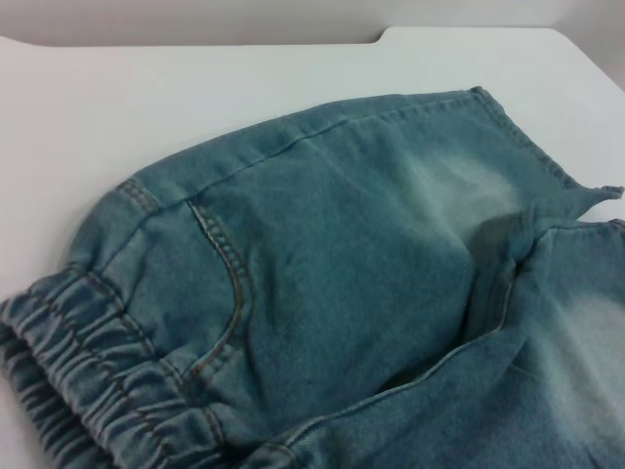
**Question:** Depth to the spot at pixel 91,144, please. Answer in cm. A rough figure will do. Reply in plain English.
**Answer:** From the viewpoint of this photo, the spot at pixel 91,144 is 32 centimetres away.

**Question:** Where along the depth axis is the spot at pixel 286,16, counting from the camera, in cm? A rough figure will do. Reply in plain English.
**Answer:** In this image, the depth of the spot at pixel 286,16 is roughly 49 centimetres.

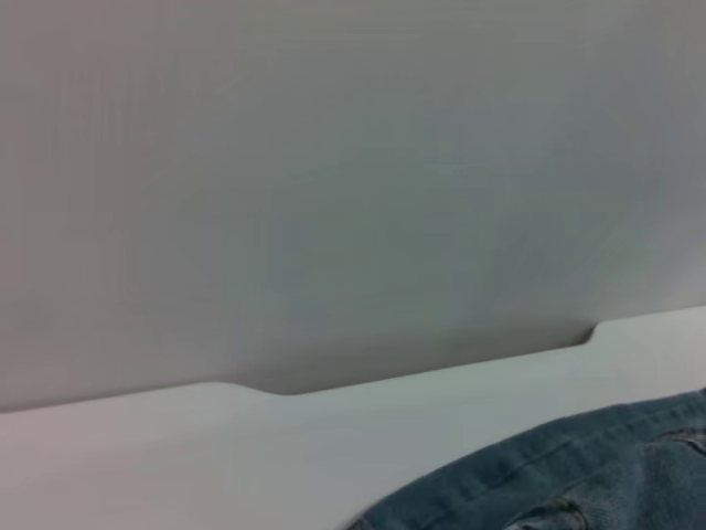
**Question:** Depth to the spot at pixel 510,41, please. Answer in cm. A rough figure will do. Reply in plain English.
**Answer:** From the viewpoint of this photo, the spot at pixel 510,41 is 39 centimetres away.

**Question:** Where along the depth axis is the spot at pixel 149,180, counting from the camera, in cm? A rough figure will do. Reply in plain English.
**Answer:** In this image, the depth of the spot at pixel 149,180 is roughly 33 centimetres.

